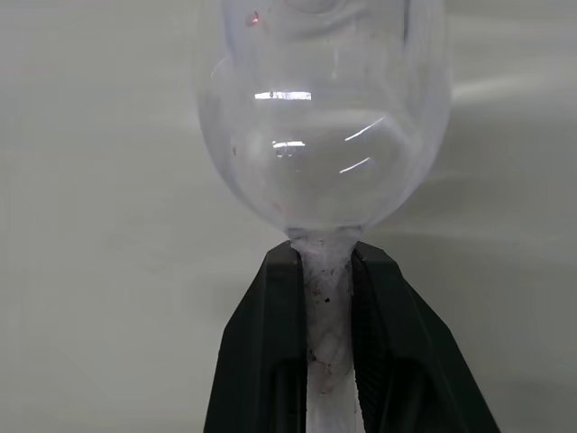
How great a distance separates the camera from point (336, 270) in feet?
0.261

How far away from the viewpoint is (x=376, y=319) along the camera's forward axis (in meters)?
0.065

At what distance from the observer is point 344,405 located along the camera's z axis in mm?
79

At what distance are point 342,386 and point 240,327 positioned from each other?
0.030 m

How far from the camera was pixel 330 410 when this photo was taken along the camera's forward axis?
0.079 metres

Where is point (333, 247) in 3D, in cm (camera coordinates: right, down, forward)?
(1.0, 0.7, 8.1)

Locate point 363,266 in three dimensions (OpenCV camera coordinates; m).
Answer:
(0.015, 0.011, 0.075)

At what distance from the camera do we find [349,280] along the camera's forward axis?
80 millimetres

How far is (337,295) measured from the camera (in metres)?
0.079

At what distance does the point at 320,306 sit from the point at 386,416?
0.94 inches

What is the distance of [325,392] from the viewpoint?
0.078 m

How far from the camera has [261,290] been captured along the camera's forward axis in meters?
0.071

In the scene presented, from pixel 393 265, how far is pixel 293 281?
2.2 centimetres

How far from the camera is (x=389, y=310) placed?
0.065m

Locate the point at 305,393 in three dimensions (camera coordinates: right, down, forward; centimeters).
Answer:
(0.3, 3.1, 6.1)
